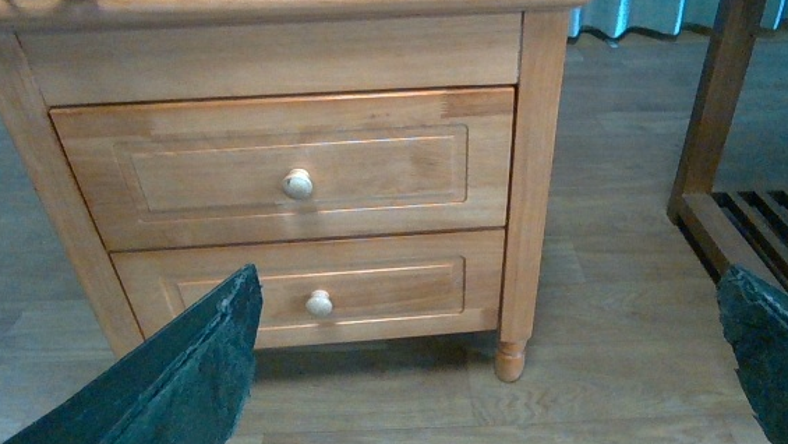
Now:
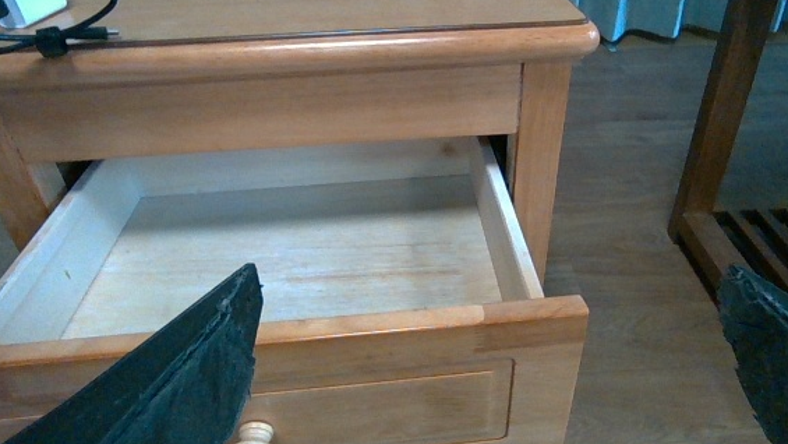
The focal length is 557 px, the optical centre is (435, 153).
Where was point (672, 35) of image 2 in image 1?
[673, 32]
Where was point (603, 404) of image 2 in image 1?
[602, 371]
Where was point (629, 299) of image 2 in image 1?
[628, 275]
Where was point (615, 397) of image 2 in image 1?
[614, 365]
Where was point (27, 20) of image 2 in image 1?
out of view
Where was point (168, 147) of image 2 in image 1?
[182, 91]
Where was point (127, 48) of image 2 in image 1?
out of view
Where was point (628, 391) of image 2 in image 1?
[626, 360]
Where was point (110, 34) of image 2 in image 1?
out of view
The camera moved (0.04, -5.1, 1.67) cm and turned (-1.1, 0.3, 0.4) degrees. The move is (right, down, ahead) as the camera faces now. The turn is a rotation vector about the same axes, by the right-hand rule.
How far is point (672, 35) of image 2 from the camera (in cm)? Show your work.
Same point in image 1: (673, 32)
Lens distortion: small
Corrected for the turn = (673, 32) rotated by (1.1, -0.3, -0.4) degrees = (670, 19)
Shift in y = 19 − 35 = -16 px
Pixels from centre = 19 − 153 = -134 px
Depth = (focal length × move down − pixels from centre × move ahead) ÷ shift = (557 × (-5.1) − (-134) × 1.67) ÷ (-16) = (-2840.7 − (-223.78)) ÷ (-16) = -2616.92 ÷ (-16) = 163.6 cm
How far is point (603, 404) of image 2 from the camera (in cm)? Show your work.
Same point in image 1: (602, 371)
Lens distortion: small
Corrected for the turn = (602, 371) rotated by (1.1, -0.3, -0.4) degrees = (599, 357)
Shift in y = 357 − 404 = -47 px
Pixels from centre = 357 − 153 = 204 px
Depth = (focal length × move down − pixels from centre × move ahead) ÷ shift = (557 × (-5.1) − 204 × 1.67) ÷ (-47) = (-2840.7 − 340.68) ÷ (-47) = -3181.38 ÷ (-47) = 67.7 cm
